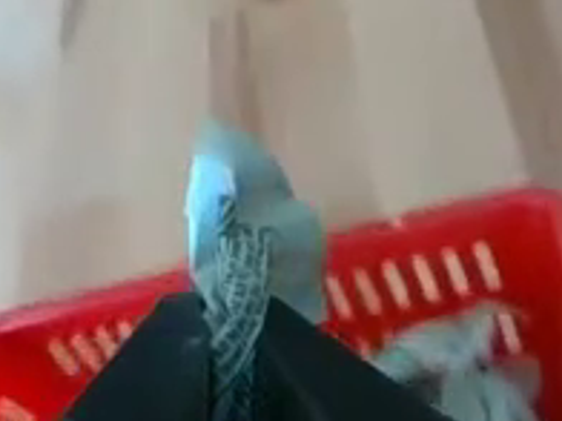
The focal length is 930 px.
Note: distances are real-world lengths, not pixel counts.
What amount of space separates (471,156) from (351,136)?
0.041 meters

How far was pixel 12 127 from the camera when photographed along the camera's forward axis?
38.2cm

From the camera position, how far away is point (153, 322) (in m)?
0.098

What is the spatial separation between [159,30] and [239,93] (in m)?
0.063

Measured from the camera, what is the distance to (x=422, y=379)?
211mm

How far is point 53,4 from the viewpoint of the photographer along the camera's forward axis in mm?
427

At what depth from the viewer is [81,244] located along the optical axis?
12.86 inches

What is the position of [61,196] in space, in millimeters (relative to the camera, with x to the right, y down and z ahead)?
(-84, -6, 345)

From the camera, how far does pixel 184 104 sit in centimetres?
35.1

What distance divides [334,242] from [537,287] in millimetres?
46

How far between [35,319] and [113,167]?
0.117 meters

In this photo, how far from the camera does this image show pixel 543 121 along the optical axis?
29.0 cm

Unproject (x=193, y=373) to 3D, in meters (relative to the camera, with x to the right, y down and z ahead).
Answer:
(-0.008, 0.015, 0.084)

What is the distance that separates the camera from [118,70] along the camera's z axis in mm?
379

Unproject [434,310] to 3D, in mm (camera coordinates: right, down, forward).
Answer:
(35, 24, 231)

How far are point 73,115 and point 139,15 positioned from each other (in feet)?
0.188

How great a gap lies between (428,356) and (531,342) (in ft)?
0.099

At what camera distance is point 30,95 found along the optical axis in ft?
1.277
